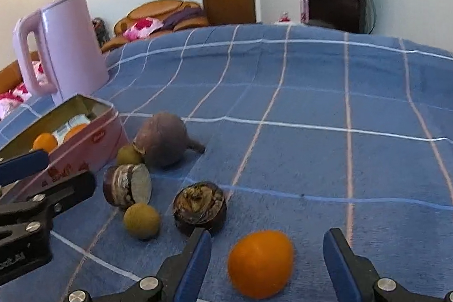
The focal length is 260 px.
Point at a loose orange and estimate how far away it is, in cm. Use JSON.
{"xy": [260, 264], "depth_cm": 11.8}
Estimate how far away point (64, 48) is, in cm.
31.9
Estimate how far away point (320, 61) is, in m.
0.333
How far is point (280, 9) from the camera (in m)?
2.876
